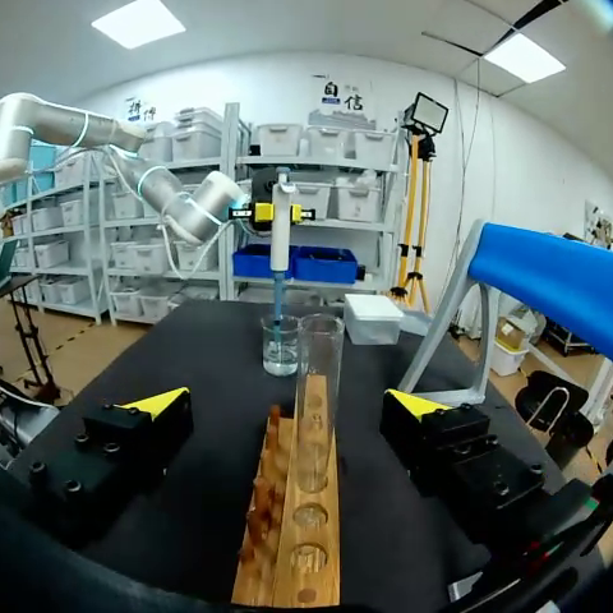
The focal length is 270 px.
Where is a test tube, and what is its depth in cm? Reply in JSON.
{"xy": [322, 377], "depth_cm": 11.9}
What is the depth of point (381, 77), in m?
1.75
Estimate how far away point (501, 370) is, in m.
1.55
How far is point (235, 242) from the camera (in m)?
1.97
